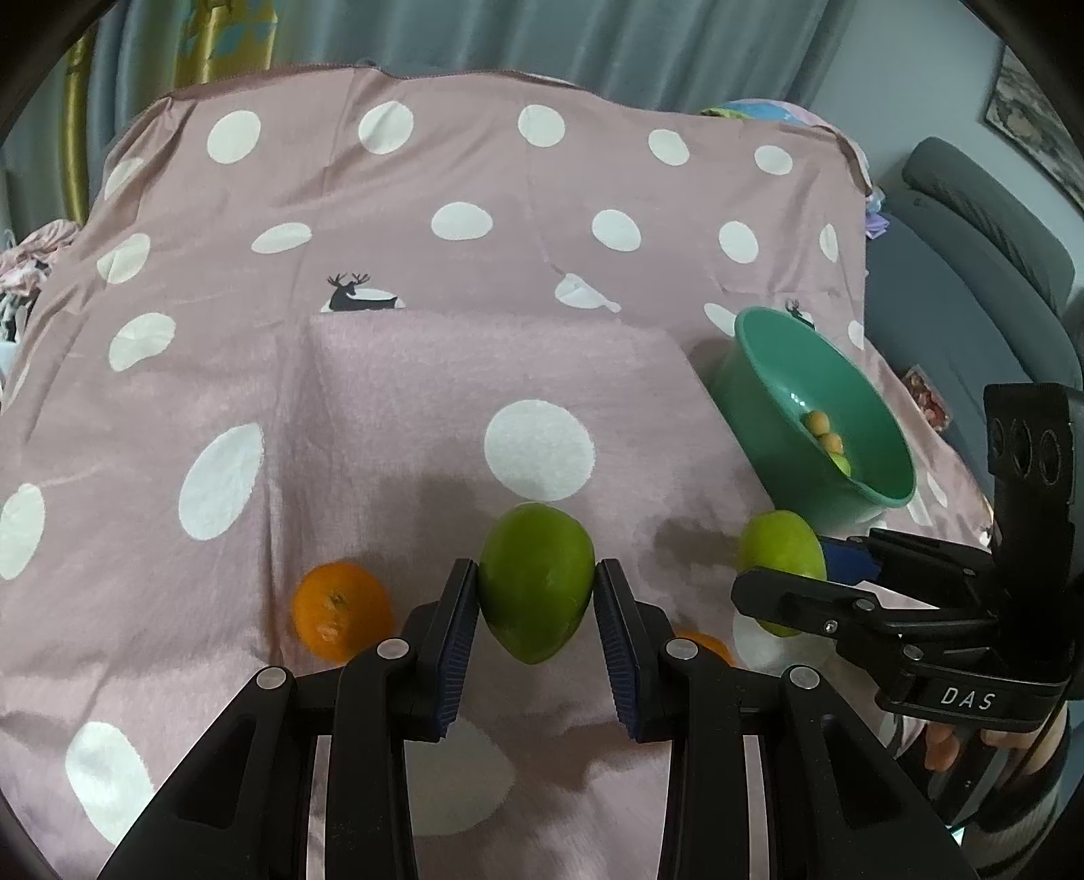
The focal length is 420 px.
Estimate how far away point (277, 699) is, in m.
0.058
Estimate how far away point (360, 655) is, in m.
0.074
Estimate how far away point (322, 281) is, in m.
0.311
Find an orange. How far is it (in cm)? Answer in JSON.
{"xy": [343, 611], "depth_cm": 14.3}
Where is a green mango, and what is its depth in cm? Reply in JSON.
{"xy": [537, 583], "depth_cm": 10.5}
